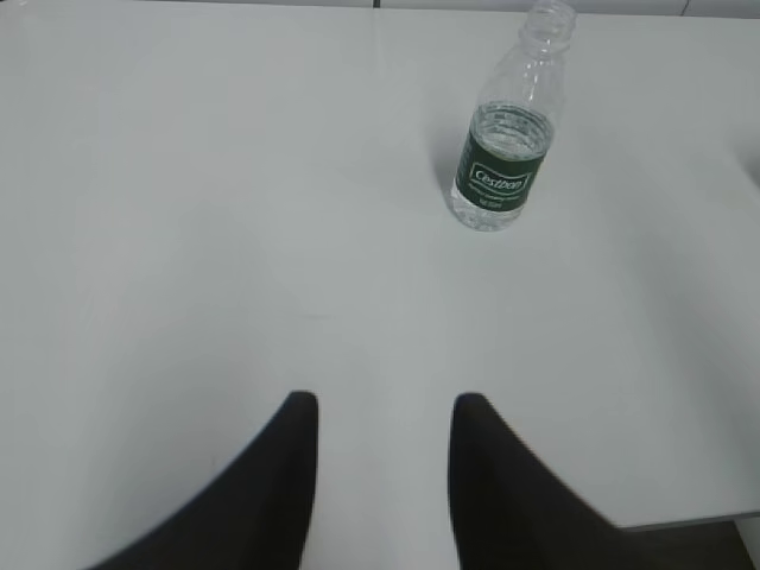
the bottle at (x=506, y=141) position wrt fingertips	3.2 inches to the right, then 0.4 inches up, then 12.0 inches forward
